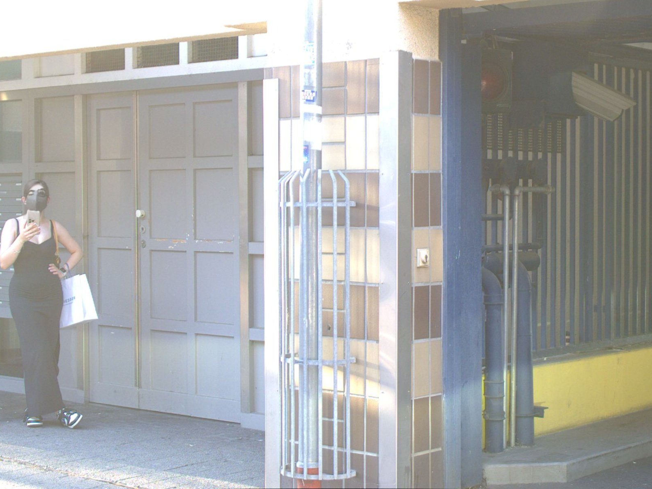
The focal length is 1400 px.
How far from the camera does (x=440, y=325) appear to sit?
635 centimetres

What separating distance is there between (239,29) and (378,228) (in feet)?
4.30

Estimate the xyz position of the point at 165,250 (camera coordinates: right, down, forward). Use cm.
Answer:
(-108, 4, 937)

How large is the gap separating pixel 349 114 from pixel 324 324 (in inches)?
38.1

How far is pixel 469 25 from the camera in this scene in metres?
6.86

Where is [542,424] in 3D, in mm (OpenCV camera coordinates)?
(1135, 940, 7341)

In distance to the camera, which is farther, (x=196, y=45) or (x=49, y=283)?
(x=49, y=283)

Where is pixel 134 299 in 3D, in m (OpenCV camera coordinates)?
(-1.31, 0.37, 9.56)

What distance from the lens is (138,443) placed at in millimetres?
8333

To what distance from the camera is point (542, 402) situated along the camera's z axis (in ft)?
24.9

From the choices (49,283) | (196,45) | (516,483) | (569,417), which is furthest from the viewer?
(49,283)

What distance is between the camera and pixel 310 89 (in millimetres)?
6305

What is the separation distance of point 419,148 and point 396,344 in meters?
0.87

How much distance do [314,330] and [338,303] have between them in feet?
0.58

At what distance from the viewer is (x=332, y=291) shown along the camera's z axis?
21.0 feet

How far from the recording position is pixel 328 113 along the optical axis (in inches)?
249

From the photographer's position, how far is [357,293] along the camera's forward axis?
6.27 m

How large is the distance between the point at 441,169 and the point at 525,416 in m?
1.64

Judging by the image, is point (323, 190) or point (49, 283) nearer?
point (323, 190)

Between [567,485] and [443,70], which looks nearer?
[443,70]

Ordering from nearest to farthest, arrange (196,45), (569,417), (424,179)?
1. (424,179)
2. (196,45)
3. (569,417)

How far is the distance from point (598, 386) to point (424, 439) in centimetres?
205

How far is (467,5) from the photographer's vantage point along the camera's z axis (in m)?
5.95
